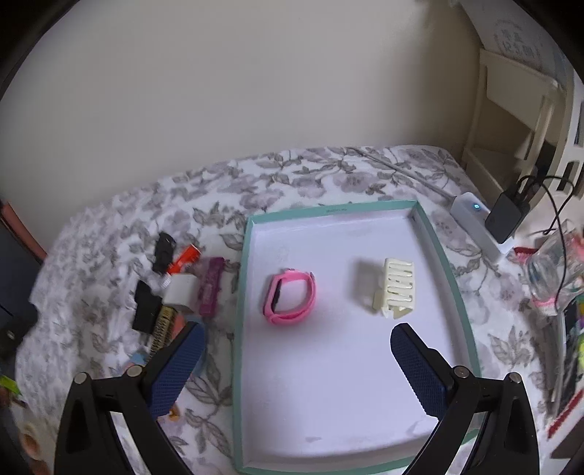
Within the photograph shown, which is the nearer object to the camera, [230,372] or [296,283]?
[230,372]

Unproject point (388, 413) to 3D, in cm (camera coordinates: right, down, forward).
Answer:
(8.6, 14.4, 15.9)

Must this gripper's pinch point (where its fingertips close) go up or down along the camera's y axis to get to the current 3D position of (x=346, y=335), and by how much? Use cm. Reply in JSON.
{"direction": "down", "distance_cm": 4.1}

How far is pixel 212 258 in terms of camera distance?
0.284 meters

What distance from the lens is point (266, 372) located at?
20.0 centimetres

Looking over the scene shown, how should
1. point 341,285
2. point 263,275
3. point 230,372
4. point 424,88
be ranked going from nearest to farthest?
point 230,372, point 341,285, point 263,275, point 424,88

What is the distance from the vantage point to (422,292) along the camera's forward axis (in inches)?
8.76

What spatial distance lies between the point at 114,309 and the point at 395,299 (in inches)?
15.37

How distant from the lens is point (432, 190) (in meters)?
0.315

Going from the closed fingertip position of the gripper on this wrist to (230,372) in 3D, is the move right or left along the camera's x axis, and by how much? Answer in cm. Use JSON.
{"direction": "left", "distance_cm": 6.9}

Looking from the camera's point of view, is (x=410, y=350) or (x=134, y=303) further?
(x=134, y=303)

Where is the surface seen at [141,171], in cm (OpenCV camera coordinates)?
(-40.7, -22.7, 45.6)

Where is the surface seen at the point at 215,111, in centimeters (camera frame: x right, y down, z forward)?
(-16.4, -29.9, 36.8)

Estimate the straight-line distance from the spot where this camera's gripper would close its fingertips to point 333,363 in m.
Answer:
0.100

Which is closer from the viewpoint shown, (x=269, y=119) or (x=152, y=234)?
(x=152, y=234)

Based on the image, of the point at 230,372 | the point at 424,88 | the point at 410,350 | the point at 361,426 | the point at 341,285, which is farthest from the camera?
the point at 424,88

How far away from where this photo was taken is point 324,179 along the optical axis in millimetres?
355

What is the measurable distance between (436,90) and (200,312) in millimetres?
590

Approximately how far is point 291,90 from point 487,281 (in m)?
0.455

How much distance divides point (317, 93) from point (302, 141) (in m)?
0.111

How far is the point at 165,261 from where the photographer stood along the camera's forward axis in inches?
11.17

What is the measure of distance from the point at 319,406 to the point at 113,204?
0.670 metres

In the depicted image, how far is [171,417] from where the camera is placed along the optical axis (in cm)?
17.3

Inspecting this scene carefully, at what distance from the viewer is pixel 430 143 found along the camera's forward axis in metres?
0.411

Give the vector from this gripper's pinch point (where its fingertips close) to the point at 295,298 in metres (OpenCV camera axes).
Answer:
(-0.001, 0.008, 0.112)

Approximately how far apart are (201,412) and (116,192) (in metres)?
0.652

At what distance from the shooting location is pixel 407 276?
0.616ft
